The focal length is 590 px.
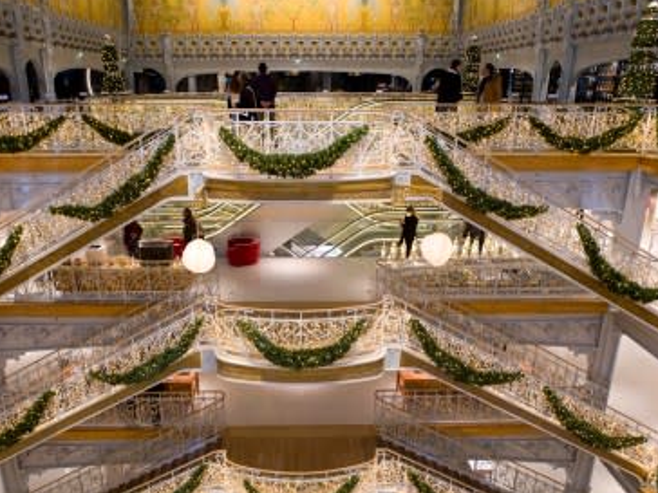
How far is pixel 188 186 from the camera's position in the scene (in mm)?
10595

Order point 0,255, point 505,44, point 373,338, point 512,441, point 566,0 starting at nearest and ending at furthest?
point 0,255 → point 373,338 → point 512,441 → point 566,0 → point 505,44

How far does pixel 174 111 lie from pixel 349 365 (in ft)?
21.3

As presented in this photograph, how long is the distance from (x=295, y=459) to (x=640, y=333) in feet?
25.5

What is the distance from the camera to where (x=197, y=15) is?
3325 cm

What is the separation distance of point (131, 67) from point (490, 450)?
28422 millimetres

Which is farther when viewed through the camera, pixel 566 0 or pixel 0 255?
pixel 566 0

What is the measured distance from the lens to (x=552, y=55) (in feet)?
76.5

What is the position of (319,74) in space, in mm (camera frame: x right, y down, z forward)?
(-646, -10384, 36557)

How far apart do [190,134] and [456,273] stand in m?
7.06

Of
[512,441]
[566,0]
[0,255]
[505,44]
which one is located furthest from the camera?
[505,44]

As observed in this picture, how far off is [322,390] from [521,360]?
16.3ft

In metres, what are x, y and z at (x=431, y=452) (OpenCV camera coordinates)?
(2.41, 4.89, 13.73)

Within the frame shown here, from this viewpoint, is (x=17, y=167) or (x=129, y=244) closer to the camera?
(x=17, y=167)

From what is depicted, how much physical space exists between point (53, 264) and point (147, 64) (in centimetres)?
2551

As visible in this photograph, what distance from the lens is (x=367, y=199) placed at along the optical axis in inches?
428

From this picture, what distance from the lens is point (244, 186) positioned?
1067cm

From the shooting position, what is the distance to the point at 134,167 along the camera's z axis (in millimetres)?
10537

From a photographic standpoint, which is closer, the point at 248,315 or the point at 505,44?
the point at 248,315

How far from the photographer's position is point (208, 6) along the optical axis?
3321 centimetres

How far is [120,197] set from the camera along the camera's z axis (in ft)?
32.4

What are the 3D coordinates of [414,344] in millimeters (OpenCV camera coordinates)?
(1694, 1952, 11620)

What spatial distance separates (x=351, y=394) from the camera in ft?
48.4
